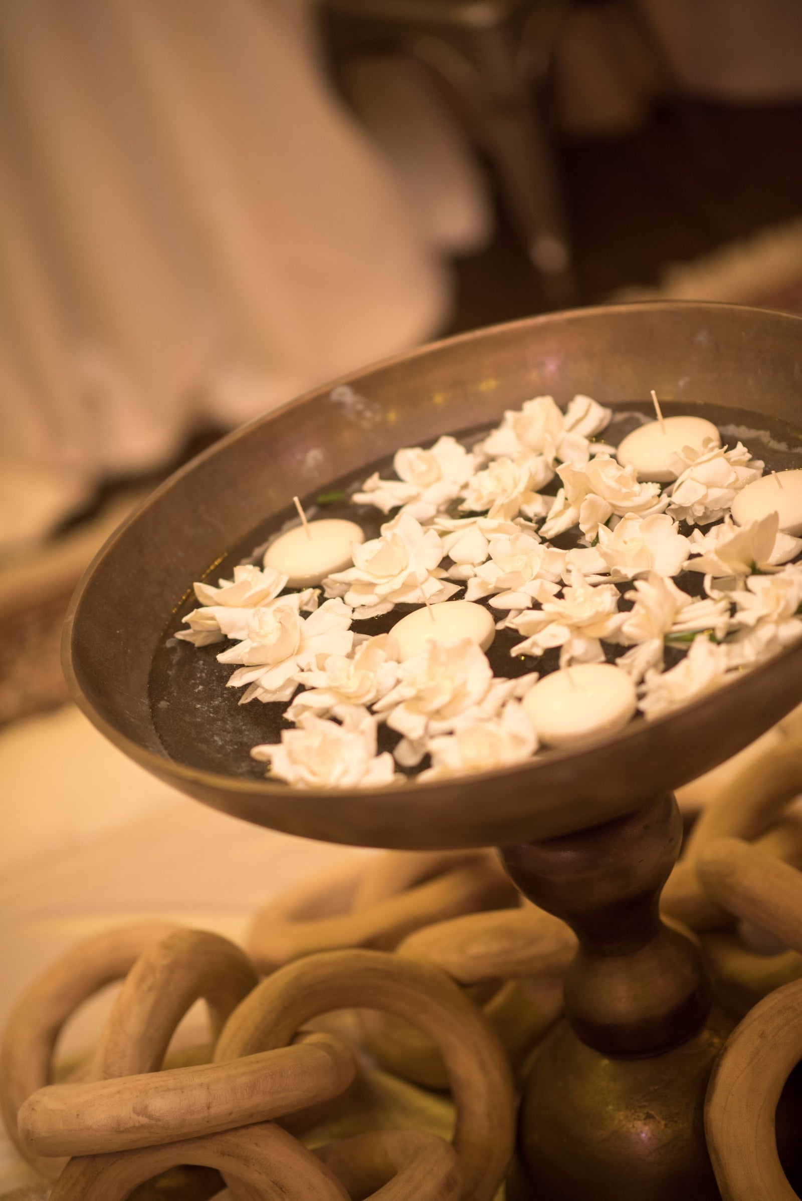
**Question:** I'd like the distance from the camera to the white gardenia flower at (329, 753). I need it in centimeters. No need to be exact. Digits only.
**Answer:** 71

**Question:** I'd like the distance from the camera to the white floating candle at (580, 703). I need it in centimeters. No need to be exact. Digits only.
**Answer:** 71

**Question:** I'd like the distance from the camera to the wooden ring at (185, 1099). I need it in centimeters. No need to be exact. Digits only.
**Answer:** 77

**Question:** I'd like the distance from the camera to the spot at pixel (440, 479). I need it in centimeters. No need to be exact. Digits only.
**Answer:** 91

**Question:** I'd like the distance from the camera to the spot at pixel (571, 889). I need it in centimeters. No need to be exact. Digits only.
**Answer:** 81

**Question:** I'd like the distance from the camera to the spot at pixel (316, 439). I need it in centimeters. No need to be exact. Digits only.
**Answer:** 97

